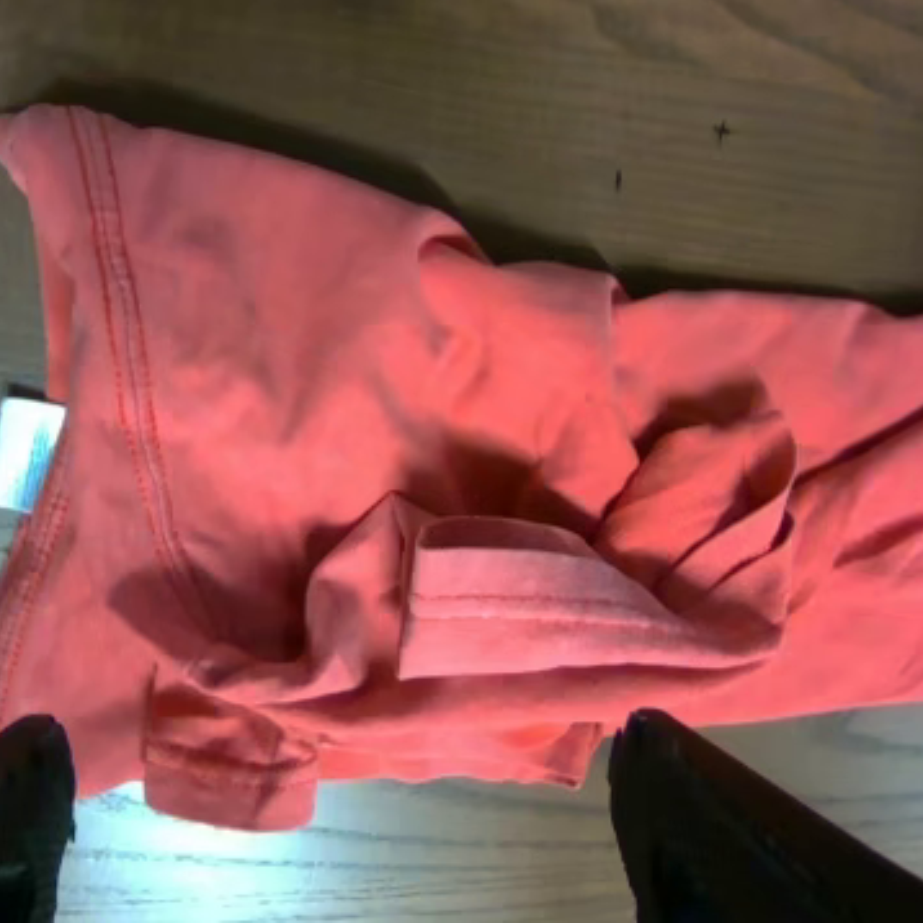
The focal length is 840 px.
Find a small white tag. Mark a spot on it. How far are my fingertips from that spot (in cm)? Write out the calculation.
Where the fingertips would meet: pixel (335, 757), depth ≈ 9.5 cm
Small white tag: pixel (32, 418), depth ≈ 23.4 cm
Ahead = object depth − fingertip depth = 23.4 − 9.5 = 13.9 cm
Right of the fingertips ≈ -8.6 cm
Down from the fingertips ≈ -4.5 cm
Distance = √(ahead² + right² + down²) = √(13.9² + (-8.6)² + (-4.5)²) = 17.0 cm
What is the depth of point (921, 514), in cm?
30.1
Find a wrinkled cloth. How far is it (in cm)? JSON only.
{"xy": [473, 506], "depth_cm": 25.2}
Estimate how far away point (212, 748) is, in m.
0.24
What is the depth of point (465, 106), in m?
0.24
